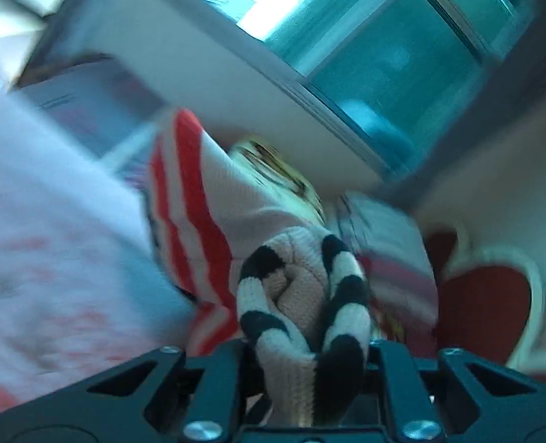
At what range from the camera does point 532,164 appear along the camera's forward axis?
168.1cm

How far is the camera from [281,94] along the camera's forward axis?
1668mm

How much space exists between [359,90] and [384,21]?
39.7 centimetres

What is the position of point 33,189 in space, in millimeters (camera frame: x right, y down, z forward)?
(-221, -31, 286)

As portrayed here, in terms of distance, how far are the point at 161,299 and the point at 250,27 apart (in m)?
1.666

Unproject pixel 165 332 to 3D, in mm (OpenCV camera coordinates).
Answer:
(-91, 91, 288)

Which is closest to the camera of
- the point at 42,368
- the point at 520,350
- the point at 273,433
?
the point at 273,433

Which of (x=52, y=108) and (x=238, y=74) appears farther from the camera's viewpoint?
(x=238, y=74)

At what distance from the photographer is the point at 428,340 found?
1.443 m

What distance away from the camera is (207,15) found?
1.475m

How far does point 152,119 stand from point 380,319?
116.5 centimetres

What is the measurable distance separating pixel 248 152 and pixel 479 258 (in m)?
1.205

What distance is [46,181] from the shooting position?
0.307m

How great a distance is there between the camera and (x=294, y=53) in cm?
170.9

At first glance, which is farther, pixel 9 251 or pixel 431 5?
pixel 431 5

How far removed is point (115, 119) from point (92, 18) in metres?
0.679

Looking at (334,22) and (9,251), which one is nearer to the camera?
(9,251)

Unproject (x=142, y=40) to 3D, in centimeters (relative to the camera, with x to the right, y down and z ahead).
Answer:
(-61.6, -82.9, 147.4)

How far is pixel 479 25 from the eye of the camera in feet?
5.162

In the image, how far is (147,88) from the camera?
1540 millimetres

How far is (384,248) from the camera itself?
143.0 cm

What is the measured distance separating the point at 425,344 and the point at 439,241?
692 mm

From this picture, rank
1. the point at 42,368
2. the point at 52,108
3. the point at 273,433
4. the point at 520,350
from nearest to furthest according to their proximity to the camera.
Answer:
1. the point at 273,433
2. the point at 42,368
3. the point at 52,108
4. the point at 520,350
